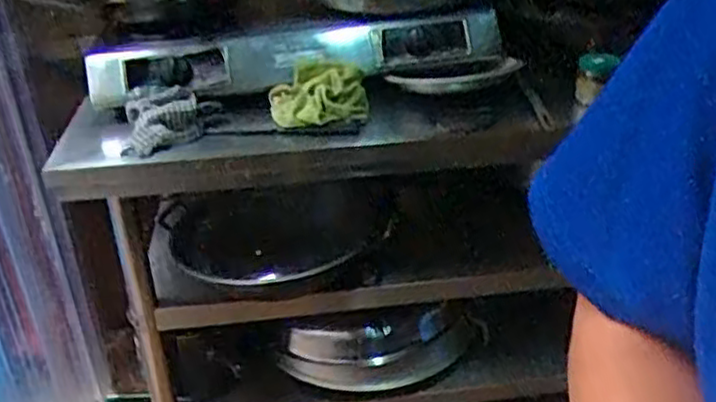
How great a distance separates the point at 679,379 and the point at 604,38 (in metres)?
1.029

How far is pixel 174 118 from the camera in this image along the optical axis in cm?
104.6

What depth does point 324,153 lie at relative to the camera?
3.555ft

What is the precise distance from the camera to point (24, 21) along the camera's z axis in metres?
1.003

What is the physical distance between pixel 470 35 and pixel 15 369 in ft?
3.080

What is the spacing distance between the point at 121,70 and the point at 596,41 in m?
0.761

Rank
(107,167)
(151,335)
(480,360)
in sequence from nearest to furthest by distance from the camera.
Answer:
1. (107,167)
2. (151,335)
3. (480,360)

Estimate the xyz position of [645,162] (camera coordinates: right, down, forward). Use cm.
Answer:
(12.4, -1.7, 31.2)

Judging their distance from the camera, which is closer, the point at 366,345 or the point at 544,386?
the point at 366,345

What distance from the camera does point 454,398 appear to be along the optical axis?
1.478 metres

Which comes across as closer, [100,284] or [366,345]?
[366,345]

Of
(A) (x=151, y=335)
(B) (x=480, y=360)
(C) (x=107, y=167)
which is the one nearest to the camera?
(C) (x=107, y=167)

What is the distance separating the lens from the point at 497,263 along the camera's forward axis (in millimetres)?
1341

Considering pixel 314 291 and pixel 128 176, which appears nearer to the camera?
pixel 128 176

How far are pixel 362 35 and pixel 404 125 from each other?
0.536 feet

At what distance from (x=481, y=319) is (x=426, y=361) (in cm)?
13.5

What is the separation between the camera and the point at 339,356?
1.358 m

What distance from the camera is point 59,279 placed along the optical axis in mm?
1296

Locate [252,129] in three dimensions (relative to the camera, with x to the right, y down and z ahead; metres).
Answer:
(-0.159, -0.108, 1.093)

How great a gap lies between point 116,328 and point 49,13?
92.9 cm

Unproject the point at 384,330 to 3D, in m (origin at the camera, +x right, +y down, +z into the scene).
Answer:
(0.049, 0.240, 1.344)

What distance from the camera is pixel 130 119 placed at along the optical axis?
1.073 m

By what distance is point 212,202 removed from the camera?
1149mm
